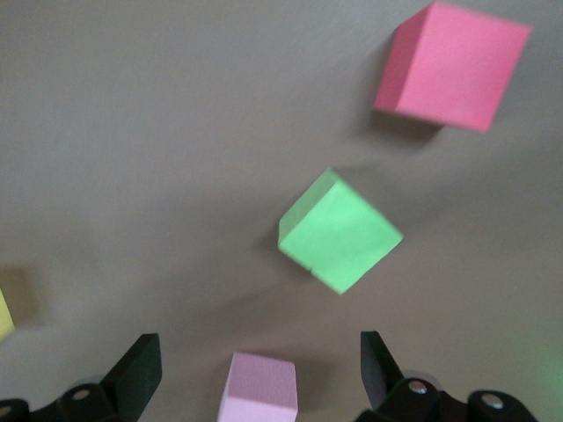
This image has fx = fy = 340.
(1) Which edge of the photo, left or right, is the pink block at pixel (454, 56) nearer to? Return JSON.
Solution: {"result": "right"}
(2) Would pulling the pink block at pixel (454, 56) to the right bring it closer to the centre of the photo? Return JSON.
Solution: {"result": "no"}
